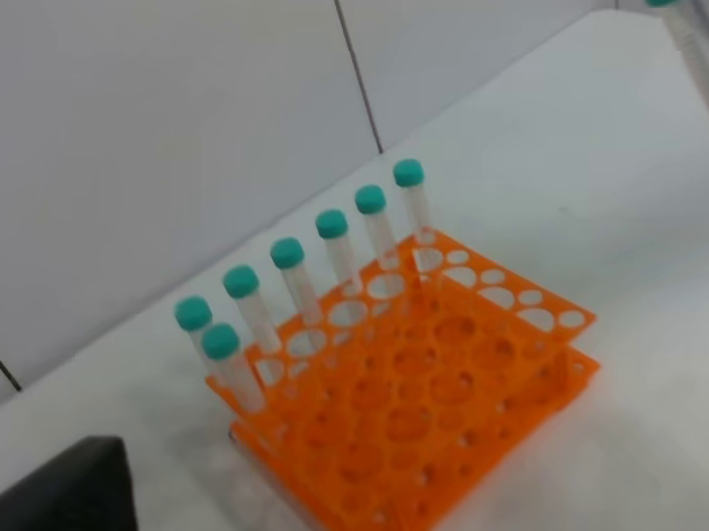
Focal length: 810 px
If the image were displayed upside down on a monitor, which of the test tube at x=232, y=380 or the teal cap at x=286, y=252 would a viewer see further down the screen?
The teal cap
Mirror this picture across its horizontal midline: is the test tube now left or right of centre?
Left
If the test tube were moved farther out on its current side of the gripper, which way would it go in the image, right or left?
Left
